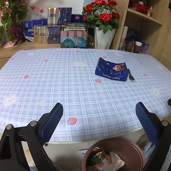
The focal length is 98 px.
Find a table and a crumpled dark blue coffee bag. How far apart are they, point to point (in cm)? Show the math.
Table: pixel (39, 81), depth ≈ 34.4 cm
Crumpled dark blue coffee bag: pixel (111, 72), depth ≈ 45.7 cm
Gap in the image plane ≈ 30.4 cm
Depth gap = 45.7 − 34.4 = 11.3 cm
Distance = √(gap in the image plane² + depth gap²) = √(30.4² + 11.3²) = 32.4 cm
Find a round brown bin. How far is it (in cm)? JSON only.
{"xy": [132, 151], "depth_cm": 33.7}
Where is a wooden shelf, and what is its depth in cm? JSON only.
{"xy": [155, 20], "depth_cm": 64.6}
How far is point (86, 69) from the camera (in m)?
0.470
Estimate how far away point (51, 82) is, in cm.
35.8
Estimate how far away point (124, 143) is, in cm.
36.3
